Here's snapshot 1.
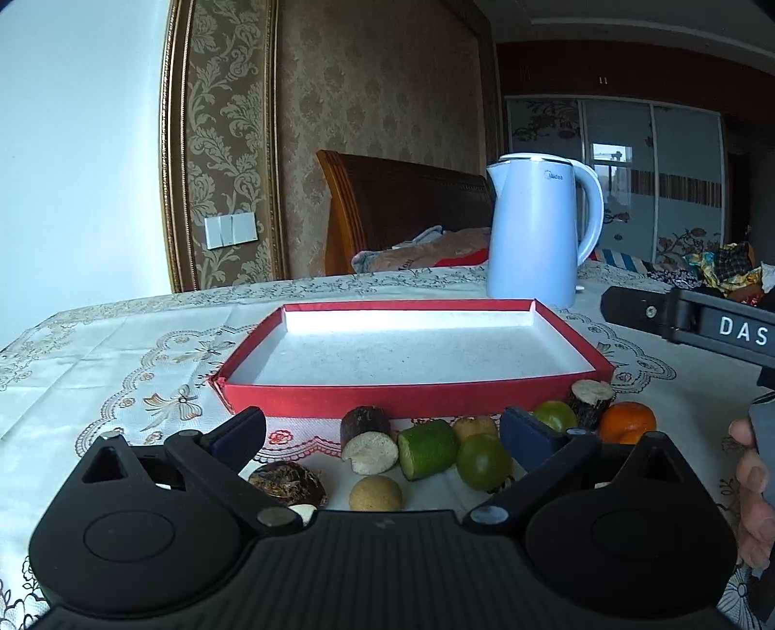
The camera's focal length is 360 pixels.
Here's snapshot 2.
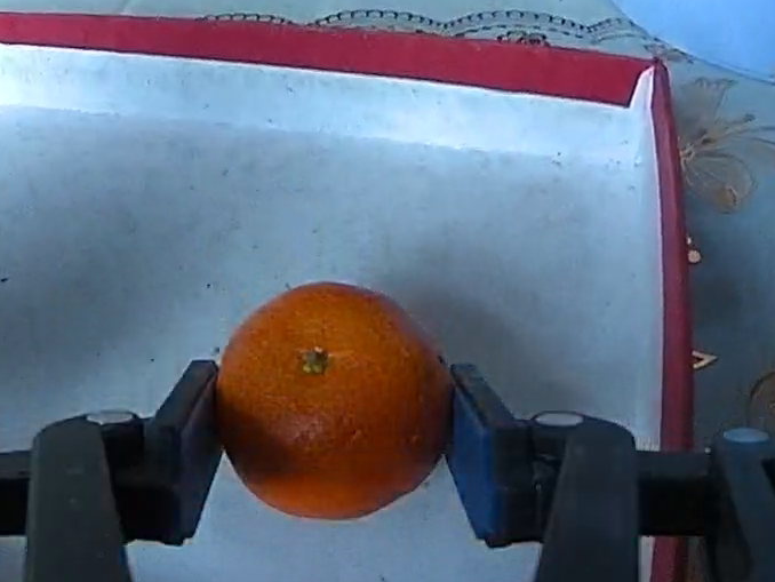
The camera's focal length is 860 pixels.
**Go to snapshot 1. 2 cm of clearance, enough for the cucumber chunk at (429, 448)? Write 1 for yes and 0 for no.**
0

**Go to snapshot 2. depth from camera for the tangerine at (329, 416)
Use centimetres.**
12.1 cm

